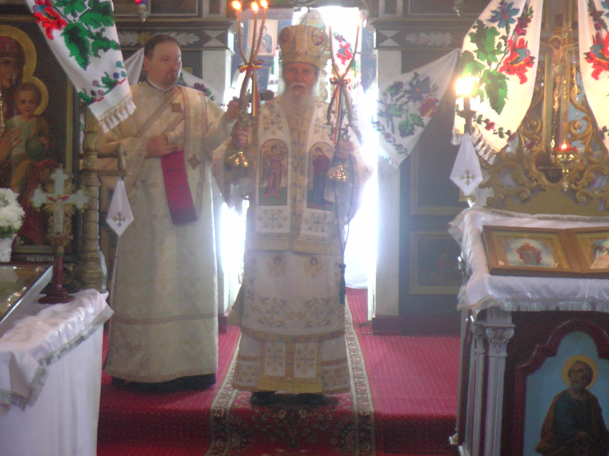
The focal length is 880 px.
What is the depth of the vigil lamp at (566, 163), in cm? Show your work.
Edge pixels: (553, 147), (567, 188)
Physical size: about 18.8 cm
Size in the image = sqrt((567 - 553)^2 + (188 - 147)^2) = 43 px
Depth = focal length * physical size / size in the image = 880 * 18.8 / 43 = 384.7 cm
